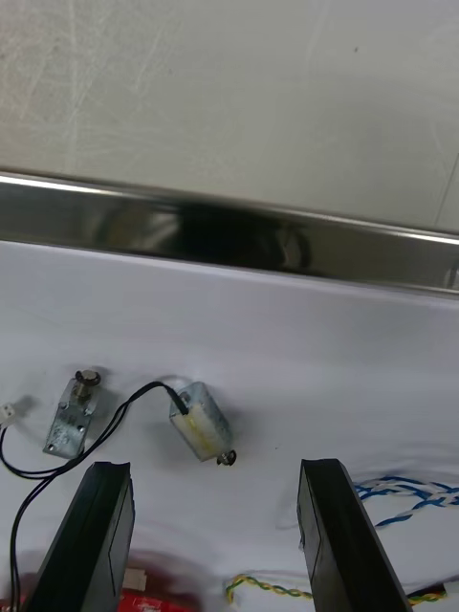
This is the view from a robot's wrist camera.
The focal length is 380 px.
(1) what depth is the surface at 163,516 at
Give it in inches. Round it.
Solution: 5 in
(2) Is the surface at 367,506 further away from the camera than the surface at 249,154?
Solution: yes
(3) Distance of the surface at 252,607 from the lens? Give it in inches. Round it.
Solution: 6 in
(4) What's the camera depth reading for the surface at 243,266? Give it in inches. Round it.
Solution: 3 in
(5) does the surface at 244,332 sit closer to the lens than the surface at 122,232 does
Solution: no
